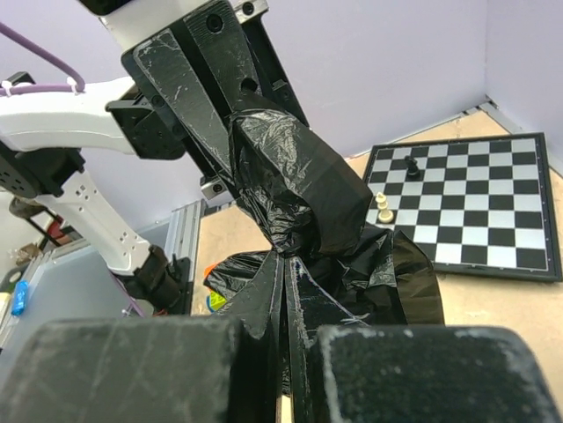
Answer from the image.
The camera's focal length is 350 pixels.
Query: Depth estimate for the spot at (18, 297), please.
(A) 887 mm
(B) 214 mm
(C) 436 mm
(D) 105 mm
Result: A
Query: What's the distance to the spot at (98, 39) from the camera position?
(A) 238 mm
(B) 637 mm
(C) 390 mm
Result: B
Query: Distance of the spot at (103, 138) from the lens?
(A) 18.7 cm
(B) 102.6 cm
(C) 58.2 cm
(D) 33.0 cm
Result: D
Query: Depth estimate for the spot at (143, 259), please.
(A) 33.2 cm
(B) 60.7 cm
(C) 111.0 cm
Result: B
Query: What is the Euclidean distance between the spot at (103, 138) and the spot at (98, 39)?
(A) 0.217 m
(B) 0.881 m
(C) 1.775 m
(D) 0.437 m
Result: D
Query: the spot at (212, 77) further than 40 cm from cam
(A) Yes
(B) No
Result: B
